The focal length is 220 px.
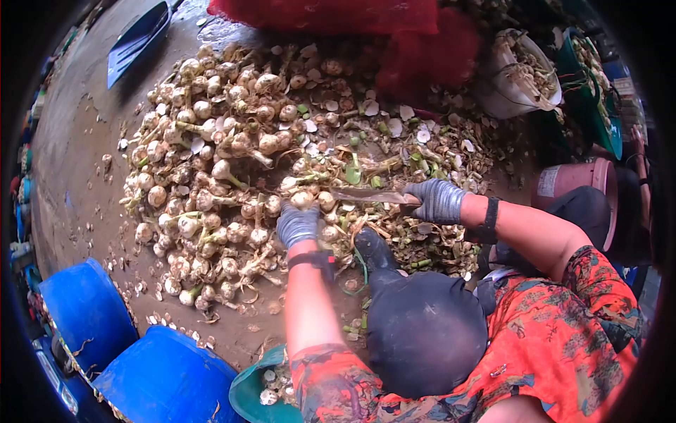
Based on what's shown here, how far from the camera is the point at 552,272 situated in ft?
0.728

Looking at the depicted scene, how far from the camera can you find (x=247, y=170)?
0.506 metres

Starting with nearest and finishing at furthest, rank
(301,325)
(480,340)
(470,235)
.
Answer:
(480,340), (301,325), (470,235)

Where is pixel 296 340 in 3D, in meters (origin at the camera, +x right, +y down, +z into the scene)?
(-0.065, 0.187, 0.298)

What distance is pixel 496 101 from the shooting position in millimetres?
461

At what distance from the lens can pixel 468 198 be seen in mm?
328

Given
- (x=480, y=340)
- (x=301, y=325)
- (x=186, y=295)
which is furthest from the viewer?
(x=186, y=295)

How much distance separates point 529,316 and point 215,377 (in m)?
0.835

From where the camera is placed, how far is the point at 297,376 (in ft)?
0.802

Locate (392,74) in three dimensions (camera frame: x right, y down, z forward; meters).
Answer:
(0.140, -0.373, 0.454)

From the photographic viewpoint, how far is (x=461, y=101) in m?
0.520

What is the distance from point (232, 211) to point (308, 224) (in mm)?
252

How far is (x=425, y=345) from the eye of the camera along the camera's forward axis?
6.15 inches

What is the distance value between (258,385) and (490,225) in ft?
2.701

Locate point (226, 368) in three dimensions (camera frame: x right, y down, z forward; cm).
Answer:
(-40.2, 53.3, 56.8)

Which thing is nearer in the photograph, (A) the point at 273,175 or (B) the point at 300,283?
(B) the point at 300,283

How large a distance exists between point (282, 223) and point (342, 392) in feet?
1.154

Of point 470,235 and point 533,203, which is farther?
point 533,203

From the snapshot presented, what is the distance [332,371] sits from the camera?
0.237 meters

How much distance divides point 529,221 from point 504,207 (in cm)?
5.5

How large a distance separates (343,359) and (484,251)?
569 mm

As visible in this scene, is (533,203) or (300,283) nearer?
(300,283)

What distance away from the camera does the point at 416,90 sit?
1.642ft
